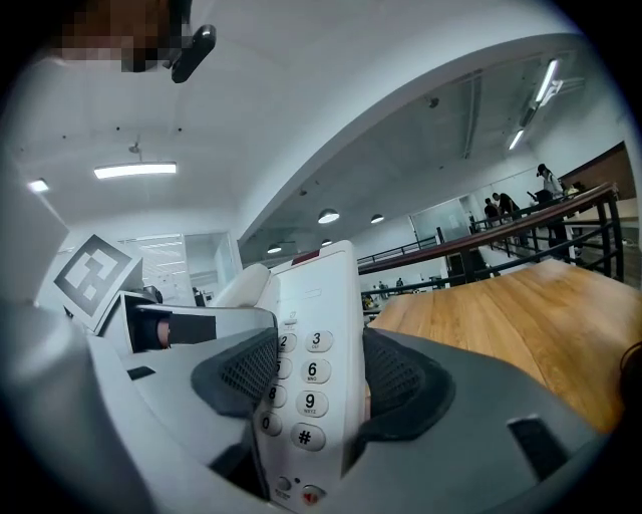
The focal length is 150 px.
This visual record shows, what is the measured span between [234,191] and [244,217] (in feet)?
2.752

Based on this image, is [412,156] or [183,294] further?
[412,156]

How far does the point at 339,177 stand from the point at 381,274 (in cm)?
495.2

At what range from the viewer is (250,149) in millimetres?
2298

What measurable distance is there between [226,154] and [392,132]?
359.7 centimetres

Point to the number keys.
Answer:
(312, 404)

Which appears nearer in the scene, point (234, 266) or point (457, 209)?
point (234, 266)

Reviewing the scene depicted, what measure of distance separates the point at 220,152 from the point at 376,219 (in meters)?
5.228

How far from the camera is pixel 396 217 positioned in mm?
5953

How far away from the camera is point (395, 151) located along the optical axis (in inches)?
133.18

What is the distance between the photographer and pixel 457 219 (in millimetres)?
4652

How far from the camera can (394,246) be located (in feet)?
19.930

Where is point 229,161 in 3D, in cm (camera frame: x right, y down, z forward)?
(-184.1, -189.6, 251.4)

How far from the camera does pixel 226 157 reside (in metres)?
2.396

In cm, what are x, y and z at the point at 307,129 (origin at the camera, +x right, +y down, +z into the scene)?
(-13.9, -137.9, 138.0)

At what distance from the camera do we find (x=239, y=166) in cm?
267.0

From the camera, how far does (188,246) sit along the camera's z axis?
8.438ft

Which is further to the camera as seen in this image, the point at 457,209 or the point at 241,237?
the point at 457,209
